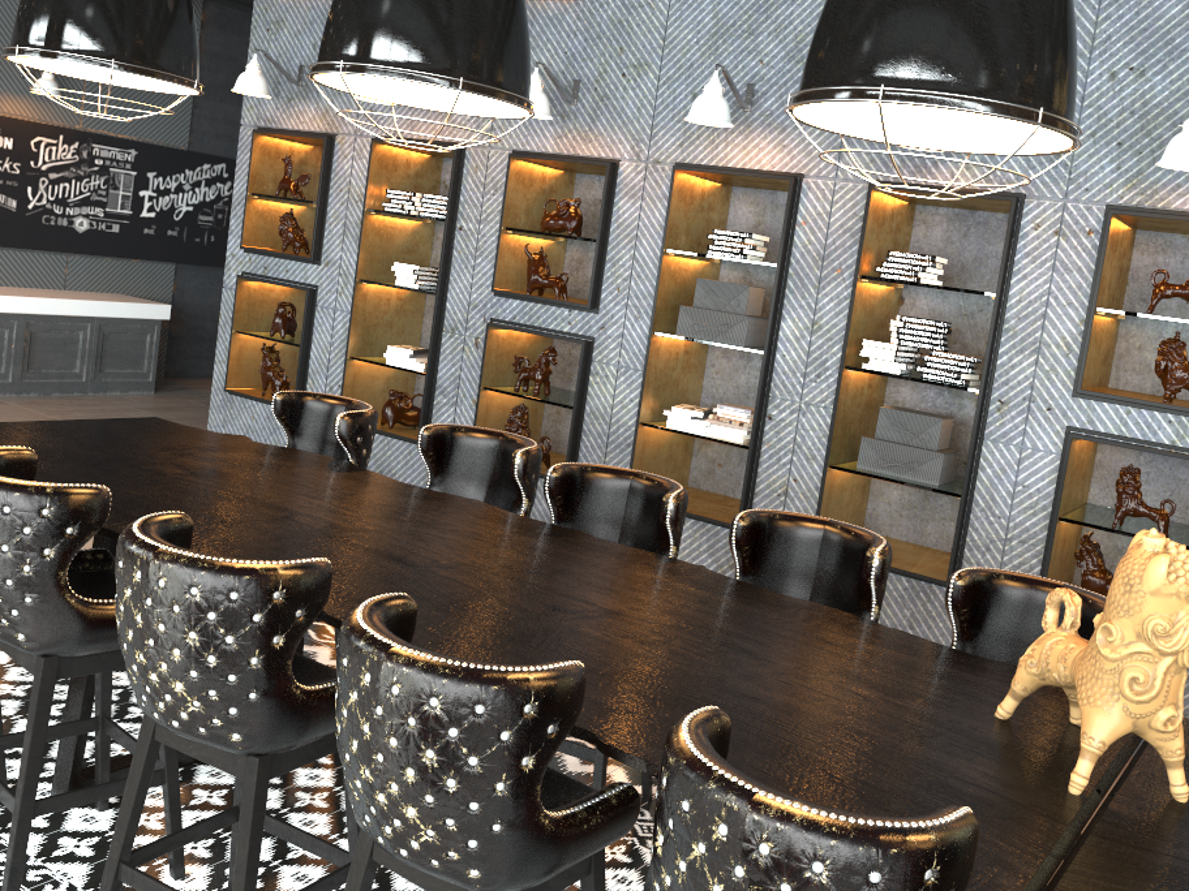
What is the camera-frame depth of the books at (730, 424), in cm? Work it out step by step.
Opposite edges: (709, 420), (750, 426)
Real size across the line of sight ≈ 22.2 cm
Size in pixels = sqrt((750 - 709)^2 + (426 - 420)^2) = 41 px
Focal length ≈ 1160 px
Distance = focal length * real size / size in pixels = 1160 * 22.2 / 41 = 628.1 cm
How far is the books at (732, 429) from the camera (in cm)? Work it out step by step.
Opposite edges: (710, 427), (749, 433)
Real size across the line of sight ≈ 20.4 cm
Size in pixels = sqrt((749 - 710)^2 + (433 - 427)^2) = 39 px
Distance = focal length * real size / size in pixels = 1160 * 20.4 / 39 = 606.8 cm
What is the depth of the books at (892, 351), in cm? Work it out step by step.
Opposite edges: (861, 347), (918, 356)
Real size across the line of sight ≈ 27.7 cm
Size in pixels = sqrt((918 - 861)^2 + (356 - 347)^2) = 58 px
Distance = focal length * real size / size in pixels = 1160 * 27.7 / 58 = 554.0 cm
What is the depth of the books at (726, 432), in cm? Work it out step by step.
Opposite edges: (710, 431), (748, 437)
Real size across the line of sight ≈ 20.7 cm
Size in pixels = sqrt((748 - 710)^2 + (437 - 431)^2) = 38 px
Distance = focal length * real size / size in pixels = 1160 * 20.7 / 38 = 631.9 cm
